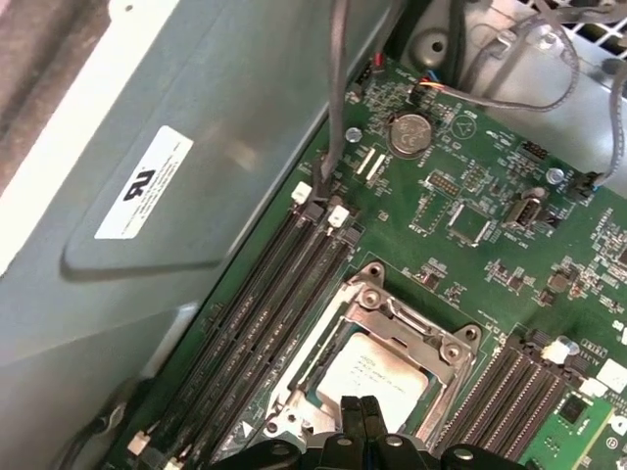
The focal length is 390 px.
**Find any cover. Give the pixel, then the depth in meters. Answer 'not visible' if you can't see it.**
(412,317), 0.186 m

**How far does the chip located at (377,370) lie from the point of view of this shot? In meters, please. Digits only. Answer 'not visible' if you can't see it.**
0.184

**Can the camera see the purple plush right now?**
No.

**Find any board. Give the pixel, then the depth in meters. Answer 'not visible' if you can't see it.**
(470,196), 0.193 m

